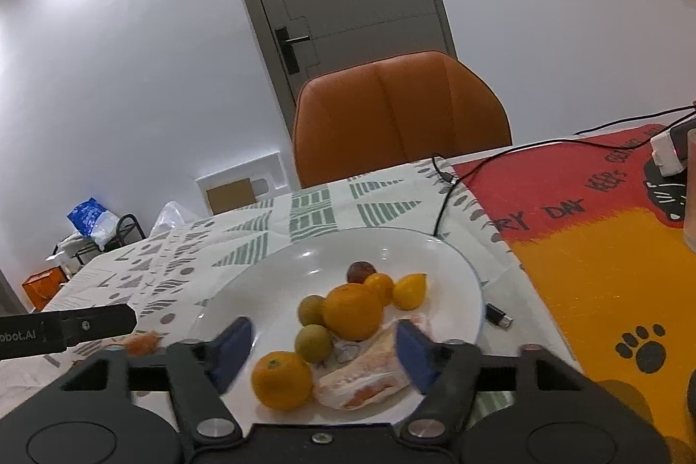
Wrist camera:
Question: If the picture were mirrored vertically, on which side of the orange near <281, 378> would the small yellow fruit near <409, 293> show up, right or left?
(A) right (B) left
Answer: (A)

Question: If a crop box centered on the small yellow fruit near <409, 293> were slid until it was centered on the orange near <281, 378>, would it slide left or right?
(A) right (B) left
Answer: (B)

